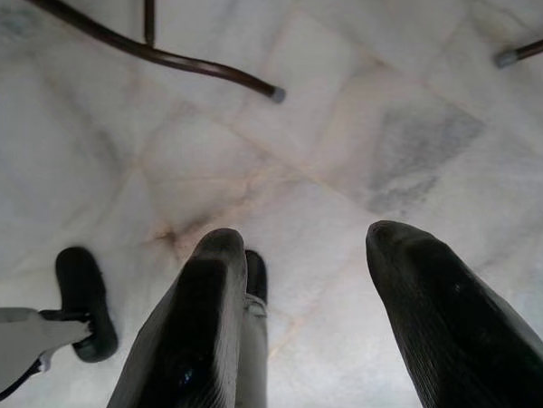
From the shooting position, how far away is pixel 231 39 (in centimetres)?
66.8

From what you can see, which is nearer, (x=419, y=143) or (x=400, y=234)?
(x=400, y=234)

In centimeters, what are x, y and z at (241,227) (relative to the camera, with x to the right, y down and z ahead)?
(-5.3, 4.1, 64.2)

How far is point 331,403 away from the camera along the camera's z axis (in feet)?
2.028

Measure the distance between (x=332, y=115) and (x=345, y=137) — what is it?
0.046 meters

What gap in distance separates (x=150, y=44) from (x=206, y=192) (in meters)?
0.250

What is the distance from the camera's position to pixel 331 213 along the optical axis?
2.108ft

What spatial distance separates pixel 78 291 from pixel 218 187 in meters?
0.287

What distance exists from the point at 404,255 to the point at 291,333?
23.18 inches

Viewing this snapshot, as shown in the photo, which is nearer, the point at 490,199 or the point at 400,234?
the point at 400,234

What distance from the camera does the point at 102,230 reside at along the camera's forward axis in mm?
642

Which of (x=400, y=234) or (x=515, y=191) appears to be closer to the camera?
(x=400, y=234)

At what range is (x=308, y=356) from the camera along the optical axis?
62.4 cm

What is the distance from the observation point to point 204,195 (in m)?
0.646

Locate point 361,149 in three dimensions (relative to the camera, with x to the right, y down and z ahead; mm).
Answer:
(160, -97, 651)

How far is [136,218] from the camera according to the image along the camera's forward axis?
644 mm

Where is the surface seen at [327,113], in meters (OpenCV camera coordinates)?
(0.100, -0.161, 0.657)

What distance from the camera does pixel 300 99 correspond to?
0.659 meters

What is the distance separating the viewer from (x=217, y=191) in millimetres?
647

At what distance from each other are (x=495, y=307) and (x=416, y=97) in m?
0.673

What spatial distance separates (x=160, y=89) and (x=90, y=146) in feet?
0.534
